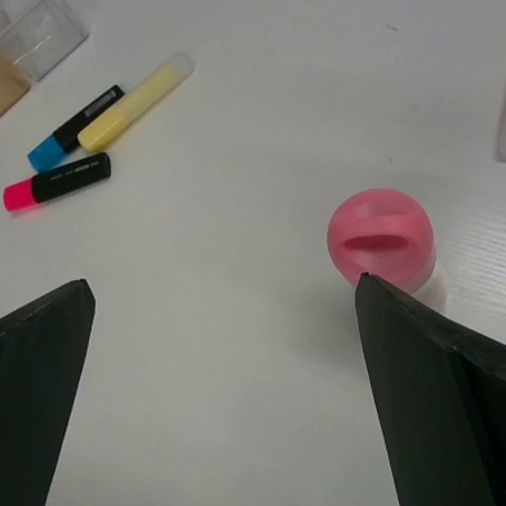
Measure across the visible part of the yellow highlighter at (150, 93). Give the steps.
Actual span: about 12.0 cm
Endpoints: (83, 148), (192, 59)
Span in the image = sqrt((192 - 83)^2 + (148 - 59)^2) = 141 px
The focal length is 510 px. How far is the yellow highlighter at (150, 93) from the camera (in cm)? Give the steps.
Depth = focal length * actual span / span in the image = 510 * 12.0 / 141 = 43.4 cm
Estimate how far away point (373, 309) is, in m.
0.13
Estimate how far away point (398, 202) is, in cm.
20.0
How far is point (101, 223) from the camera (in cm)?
41.9
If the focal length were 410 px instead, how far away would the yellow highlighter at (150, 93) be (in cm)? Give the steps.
Depth = focal length * actual span / span in the image = 410 * 12.0 / 141 = 34.9 cm
